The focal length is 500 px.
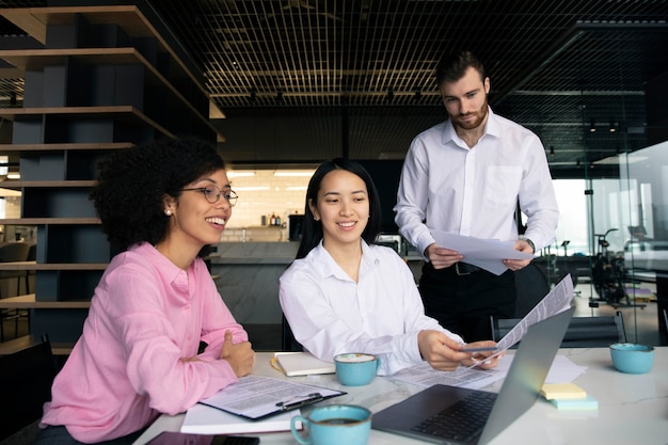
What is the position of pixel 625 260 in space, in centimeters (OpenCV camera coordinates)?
(258, 34, 445)

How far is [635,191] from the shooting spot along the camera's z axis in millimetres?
4355

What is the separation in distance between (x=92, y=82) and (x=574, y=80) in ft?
18.3

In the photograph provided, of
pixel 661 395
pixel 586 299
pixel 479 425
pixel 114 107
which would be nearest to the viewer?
pixel 479 425

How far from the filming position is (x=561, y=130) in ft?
23.3

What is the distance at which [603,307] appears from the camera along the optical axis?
4.53m

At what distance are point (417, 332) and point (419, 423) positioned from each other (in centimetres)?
42

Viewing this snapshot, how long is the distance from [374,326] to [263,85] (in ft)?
19.2

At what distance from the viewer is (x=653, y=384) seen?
1.15m

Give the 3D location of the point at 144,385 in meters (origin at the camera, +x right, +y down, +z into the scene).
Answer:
(-0.38, 0.33, 1.01)

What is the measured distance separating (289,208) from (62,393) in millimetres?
8860

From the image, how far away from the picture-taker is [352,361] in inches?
45.2

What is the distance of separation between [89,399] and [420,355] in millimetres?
799

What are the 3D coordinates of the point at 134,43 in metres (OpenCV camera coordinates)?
(-1.65, -1.49, 4.18)

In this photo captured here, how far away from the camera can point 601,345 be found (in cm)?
170

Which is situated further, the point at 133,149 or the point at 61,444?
the point at 133,149

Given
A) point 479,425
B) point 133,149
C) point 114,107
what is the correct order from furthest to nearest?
point 114,107, point 133,149, point 479,425

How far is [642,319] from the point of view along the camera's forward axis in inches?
166

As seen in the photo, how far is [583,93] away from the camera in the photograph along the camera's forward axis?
210 inches

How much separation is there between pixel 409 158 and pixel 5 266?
2894 mm

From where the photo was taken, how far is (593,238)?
4691 mm

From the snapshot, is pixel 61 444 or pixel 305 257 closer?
pixel 61 444

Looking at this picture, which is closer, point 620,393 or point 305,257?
point 620,393
